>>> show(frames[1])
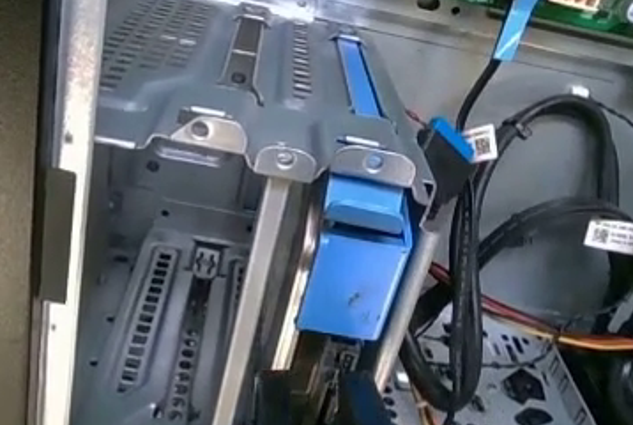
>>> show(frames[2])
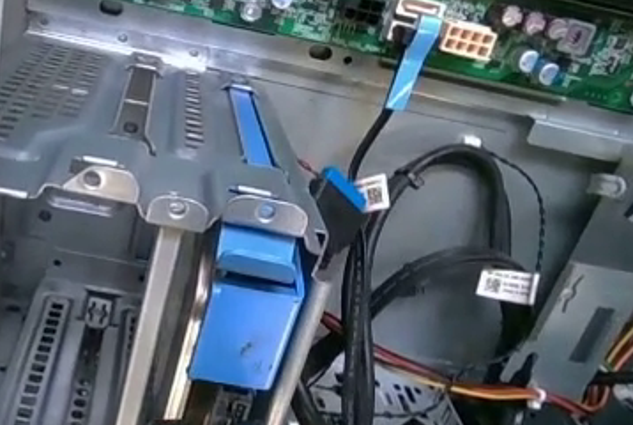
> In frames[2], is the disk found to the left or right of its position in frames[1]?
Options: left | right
left
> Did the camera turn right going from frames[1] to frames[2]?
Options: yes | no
yes
